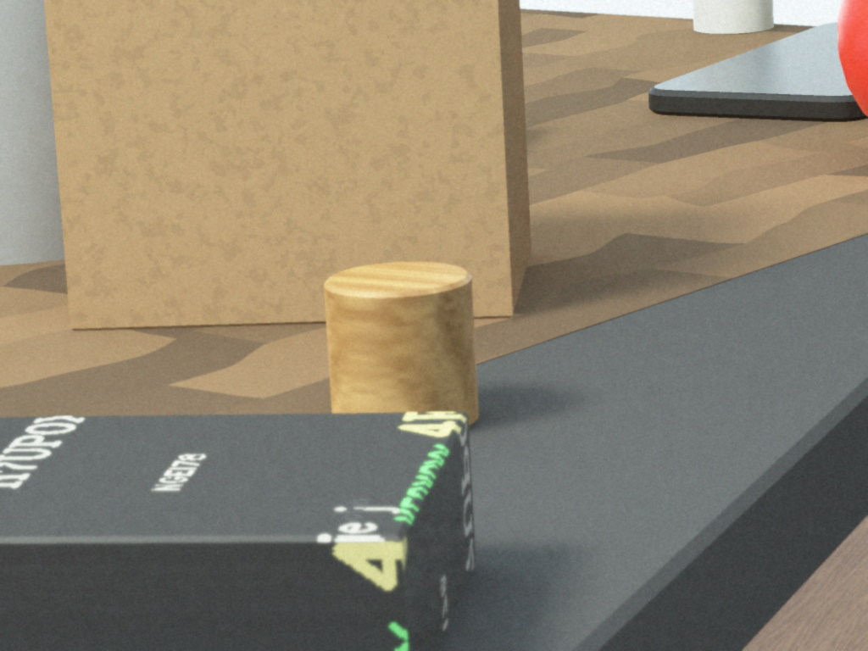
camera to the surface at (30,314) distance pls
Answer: 756 millimeters.
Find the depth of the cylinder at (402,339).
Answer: 619 millimeters.
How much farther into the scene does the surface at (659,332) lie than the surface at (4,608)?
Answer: 226 millimeters.
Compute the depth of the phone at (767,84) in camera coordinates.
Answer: 988 millimeters.
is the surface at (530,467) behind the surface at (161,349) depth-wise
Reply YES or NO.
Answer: NO.
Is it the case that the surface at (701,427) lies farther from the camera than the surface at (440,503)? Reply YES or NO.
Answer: YES.
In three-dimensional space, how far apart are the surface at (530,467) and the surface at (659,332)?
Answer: 111 millimeters.
